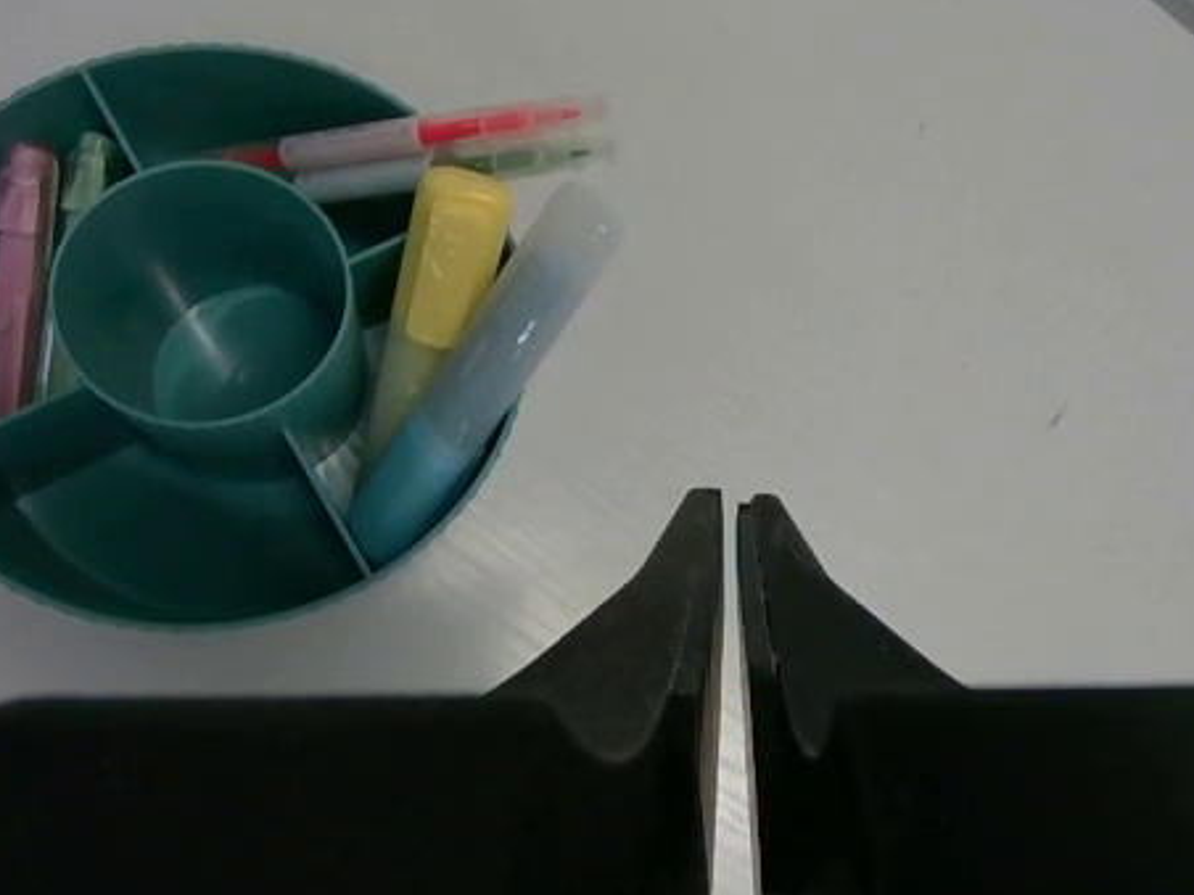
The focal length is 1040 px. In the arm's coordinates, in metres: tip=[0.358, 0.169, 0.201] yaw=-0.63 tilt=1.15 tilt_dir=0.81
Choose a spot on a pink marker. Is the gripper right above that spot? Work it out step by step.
Pink marker: pixel (22, 217)
Where the gripper would land: (550, 598)
Offset right in the image ≈ -0.144 m
Offset up in the image ≈ 0.087 m
Image right, in the arm's axes = (cos(yaw), sin(yaw)) = (cos(-0.63), sin(-0.63)) = (0.808, -0.589)
Image up, in the arm's axes = (-sin(yaw), cos(yaw)) = (0.589, 0.808)
Move = offset right · image right + offset up · image up = -0.144 · (0.808, -0.589) + 0.087 · (0.589, 0.808) = (-0.065, 0.155) m
New position = tip + move = (0.358, 0.169) + (-0.065, 0.155) = (0.293, 0.324) m
Distance to move = √((-0.065)² + 0.155²) = 0.168 m
Lined up (within 0.02 m)? 0.168 ≥ 0.02, so no
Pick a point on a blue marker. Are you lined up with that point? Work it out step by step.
Blue marker: pixel (561, 257)
Where the gripper would land: (550, 598)
Offset right in the image ≈ -0.015 m
Offset up in the image ≈ 0.075 m
Image right, in the arm's axes = (cos(yaw), sin(yaw)) = (cos(-0.63), sin(-0.63)) = (0.808, -0.589)
Image up, in the arm's axes = (-sin(yaw), cos(yaw)) = (0.589, 0.808)
Move = offset right · image right + offset up · image up = -0.015 · (0.808, -0.589) + 0.075 · (0.589, 0.808) = (0.032, 0.069) m
New position = tip + move = (0.358, 0.169) + (0.032, 0.069) = (0.390, 0.238) m
Distance to move = √(0.032² + 0.069²) = 0.076 m
Lined up (within 0.02 m)? 0.076 ≥ 0.02, so no
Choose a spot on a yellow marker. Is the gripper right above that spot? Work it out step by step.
Yellow marker: pixel (460, 207)
Where the gripper would land: (550, 598)
Offset right in the image ≈ -0.038 m
Offset up in the image ≈ 0.088 m
Image right, in the arm's axes = (cos(yaw), sin(yaw)) = (cos(-0.63), sin(-0.63)) = (0.808, -0.589)
Image up, in the arm's axes = (-sin(yaw), cos(yaw)) = (0.589, 0.808)
Move = offset right · image right + offset up · image up = -0.038 · (0.808, -0.589) + 0.088 · (0.589, 0.808) = (0.021, 0.093) m
New position = tip + move = (0.358, 0.169) + (0.021, 0.093) = (0.379, 0.262) m
Distance to move = √(0.021² + 0.093²) = 0.095 m
Lined up (within 0.02 m)? 0.095 ≥ 0.02, so no
